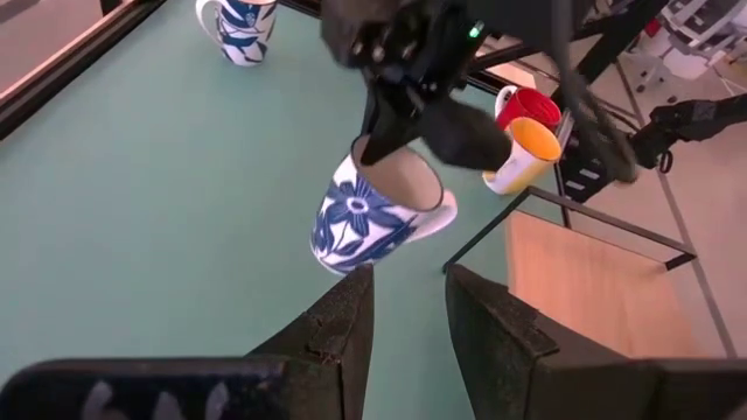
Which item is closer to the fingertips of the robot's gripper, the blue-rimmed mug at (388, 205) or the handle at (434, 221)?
The blue-rimmed mug

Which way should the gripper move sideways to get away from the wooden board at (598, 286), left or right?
Left

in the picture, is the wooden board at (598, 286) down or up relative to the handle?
Down

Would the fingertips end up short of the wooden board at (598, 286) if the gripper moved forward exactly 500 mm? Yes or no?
No

